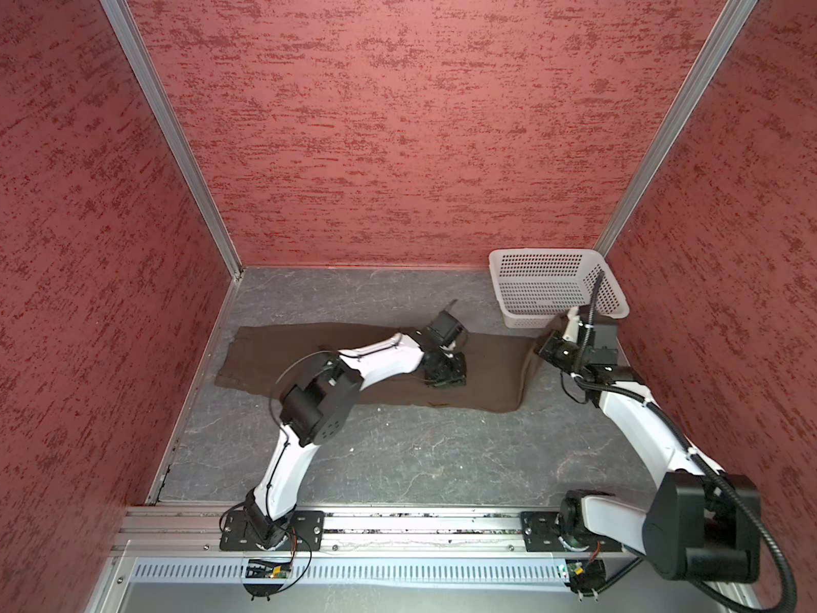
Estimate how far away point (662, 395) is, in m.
0.940
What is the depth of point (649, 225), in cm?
99.4
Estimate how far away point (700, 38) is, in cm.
77.7
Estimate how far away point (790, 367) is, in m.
0.635
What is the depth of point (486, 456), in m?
0.855
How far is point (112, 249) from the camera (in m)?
0.731
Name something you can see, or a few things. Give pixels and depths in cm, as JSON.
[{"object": "white slotted cable duct", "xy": [318, 572], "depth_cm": 71.5}]
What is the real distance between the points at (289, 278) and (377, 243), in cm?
30.5
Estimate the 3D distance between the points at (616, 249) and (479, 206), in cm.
46.3
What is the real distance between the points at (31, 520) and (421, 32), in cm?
109.3
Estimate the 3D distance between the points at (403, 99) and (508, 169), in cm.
33.9
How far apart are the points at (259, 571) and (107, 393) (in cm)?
46.1
